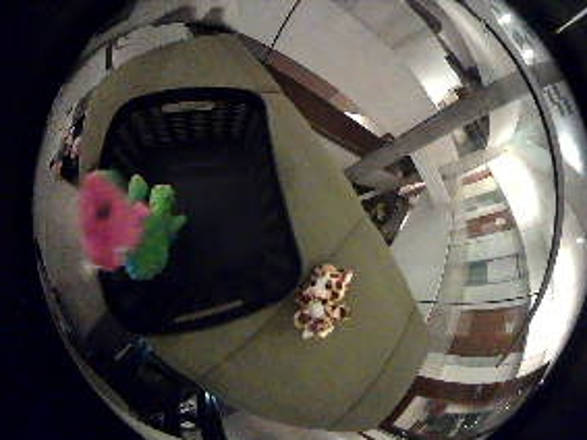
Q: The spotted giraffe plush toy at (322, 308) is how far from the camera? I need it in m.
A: 0.311 m
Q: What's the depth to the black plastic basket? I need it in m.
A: 0.295 m
